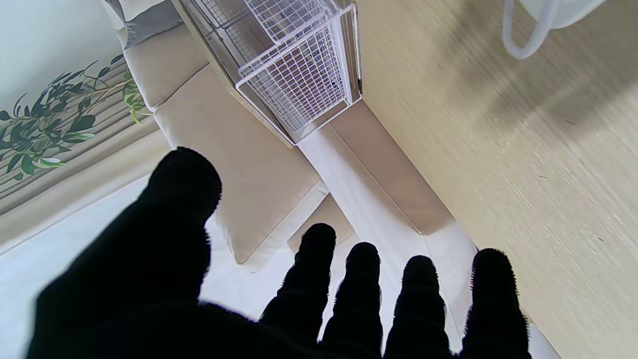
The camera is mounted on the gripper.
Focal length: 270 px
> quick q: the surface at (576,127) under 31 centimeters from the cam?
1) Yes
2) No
1
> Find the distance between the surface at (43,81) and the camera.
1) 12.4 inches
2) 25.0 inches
2
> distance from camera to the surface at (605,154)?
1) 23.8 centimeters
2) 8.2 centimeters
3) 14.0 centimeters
3
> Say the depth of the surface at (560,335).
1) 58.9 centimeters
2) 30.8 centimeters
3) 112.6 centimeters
2
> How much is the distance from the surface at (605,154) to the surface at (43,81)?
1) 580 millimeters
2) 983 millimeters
2
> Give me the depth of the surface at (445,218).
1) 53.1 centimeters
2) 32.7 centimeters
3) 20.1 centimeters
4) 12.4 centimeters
1
